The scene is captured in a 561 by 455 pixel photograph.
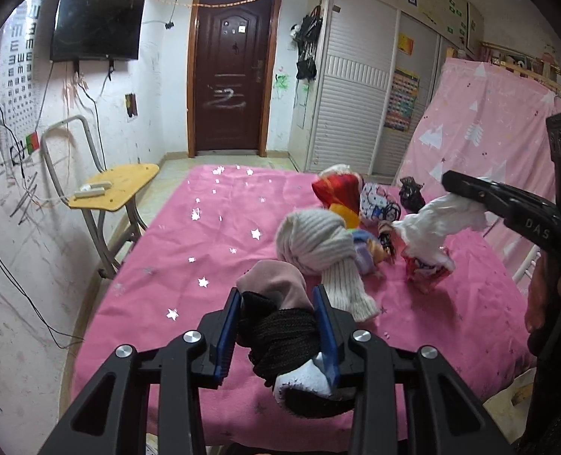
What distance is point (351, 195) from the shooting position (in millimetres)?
319

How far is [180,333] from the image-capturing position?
15.4 cm

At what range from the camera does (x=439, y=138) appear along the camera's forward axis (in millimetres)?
1323

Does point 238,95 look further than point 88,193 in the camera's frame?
Yes

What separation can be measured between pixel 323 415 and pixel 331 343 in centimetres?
3.7

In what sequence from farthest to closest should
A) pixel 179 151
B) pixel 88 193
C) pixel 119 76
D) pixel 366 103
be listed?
pixel 179 151
pixel 366 103
pixel 119 76
pixel 88 193

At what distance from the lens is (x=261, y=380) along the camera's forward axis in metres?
0.133

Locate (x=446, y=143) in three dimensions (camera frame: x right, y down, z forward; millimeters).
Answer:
(1200, -622, 1265)

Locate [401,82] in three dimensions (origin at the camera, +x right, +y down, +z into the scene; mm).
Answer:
(1231, -1488, 1771)

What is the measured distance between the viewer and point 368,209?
11.58 inches

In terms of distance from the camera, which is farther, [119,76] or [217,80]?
[217,80]

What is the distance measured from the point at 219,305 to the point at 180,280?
0.048 metres

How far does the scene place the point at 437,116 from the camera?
52.17 inches

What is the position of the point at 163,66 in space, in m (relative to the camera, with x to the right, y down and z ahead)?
(-1.206, -1.698, 1.744)

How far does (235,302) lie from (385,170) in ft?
8.765

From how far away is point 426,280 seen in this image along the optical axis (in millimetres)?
210

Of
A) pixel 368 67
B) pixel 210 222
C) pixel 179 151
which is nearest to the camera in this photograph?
pixel 210 222

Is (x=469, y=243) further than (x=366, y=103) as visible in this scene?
No

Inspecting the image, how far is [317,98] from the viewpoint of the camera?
176.5cm

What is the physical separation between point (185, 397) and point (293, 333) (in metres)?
0.058

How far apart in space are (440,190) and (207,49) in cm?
253.0

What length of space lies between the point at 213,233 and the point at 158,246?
66 mm

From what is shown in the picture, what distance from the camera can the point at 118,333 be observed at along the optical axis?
0.139 m
